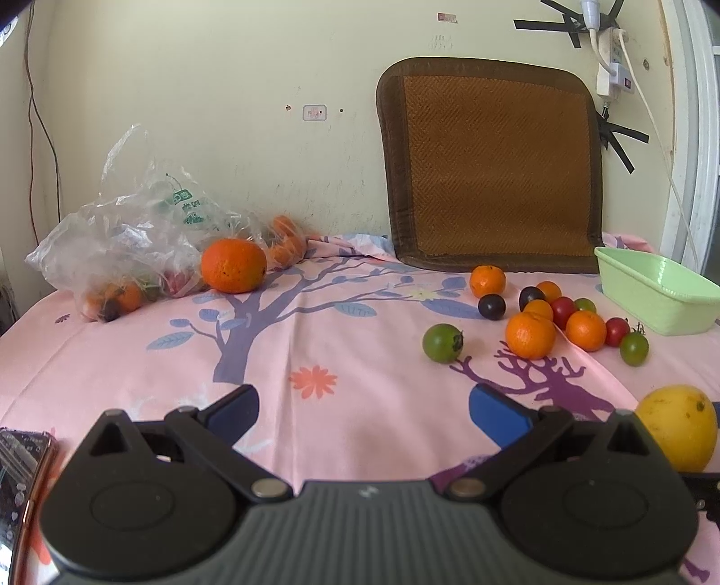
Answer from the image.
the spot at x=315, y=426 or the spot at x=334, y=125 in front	The spot at x=315, y=426.
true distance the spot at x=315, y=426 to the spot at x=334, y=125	16 inches.
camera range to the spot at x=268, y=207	19 inches.
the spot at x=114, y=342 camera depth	10 inches.
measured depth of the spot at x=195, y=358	9 inches.
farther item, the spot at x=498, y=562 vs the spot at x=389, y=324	The spot at x=389, y=324.
